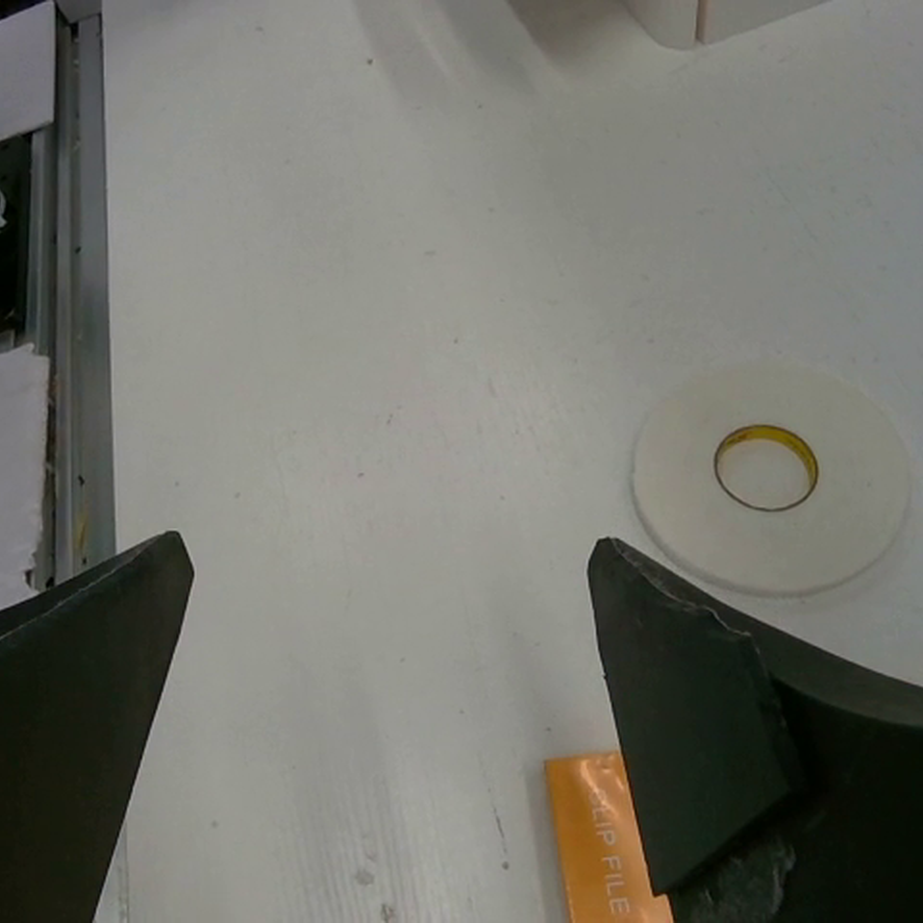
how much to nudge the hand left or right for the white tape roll 157 millimetres to the right.
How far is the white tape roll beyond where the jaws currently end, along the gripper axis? 122 millimetres.
